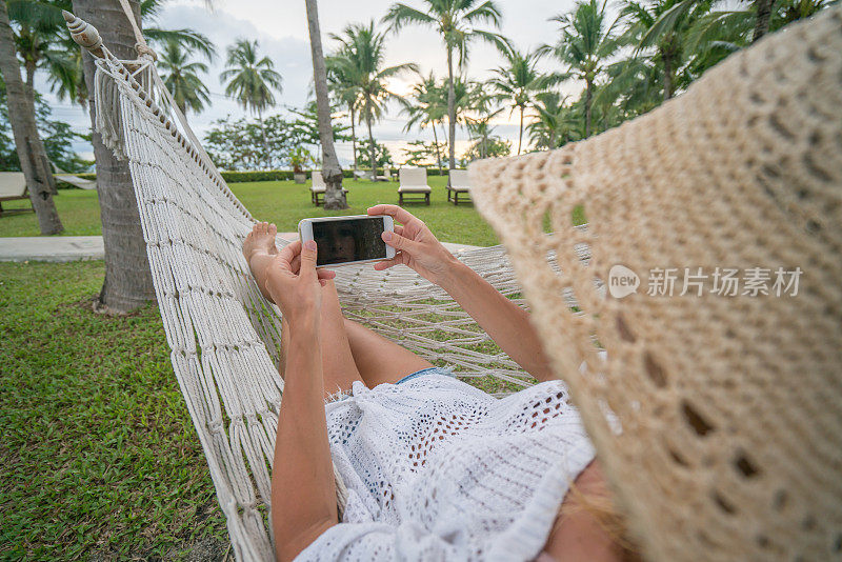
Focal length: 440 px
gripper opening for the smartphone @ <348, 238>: 6.6 cm
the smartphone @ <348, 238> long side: 13.6 cm
